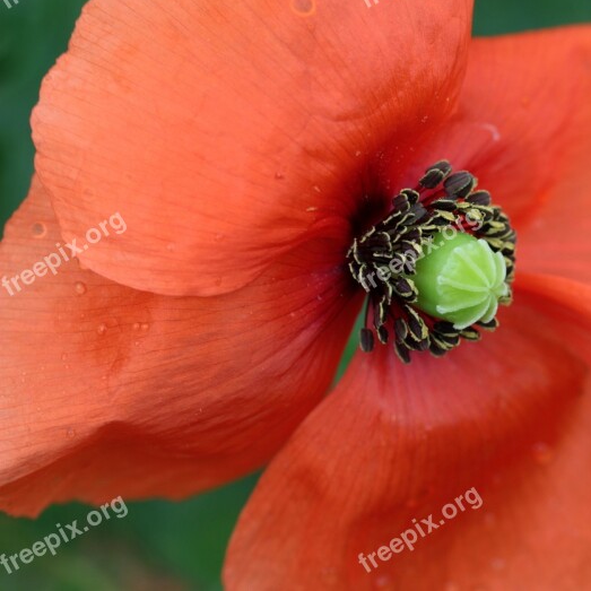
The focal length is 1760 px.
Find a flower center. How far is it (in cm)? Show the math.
Pixel: (434, 267)
Endpoints: (396, 353), (475, 179)
Apparent size = √((475 − 396)² + (353 − 179)²) = 191 px
Real size ≈ 1.6 cm
Depth = focal length × real size / apparent size = 1760 × 1.6 / 191 = 14.7 cm
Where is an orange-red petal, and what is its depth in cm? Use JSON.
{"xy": [527, 443], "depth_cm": 16.3}
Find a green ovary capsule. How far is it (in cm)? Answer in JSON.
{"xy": [460, 280], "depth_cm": 14.7}
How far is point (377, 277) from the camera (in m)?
0.15
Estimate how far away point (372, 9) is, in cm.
13.9
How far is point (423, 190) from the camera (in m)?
0.16
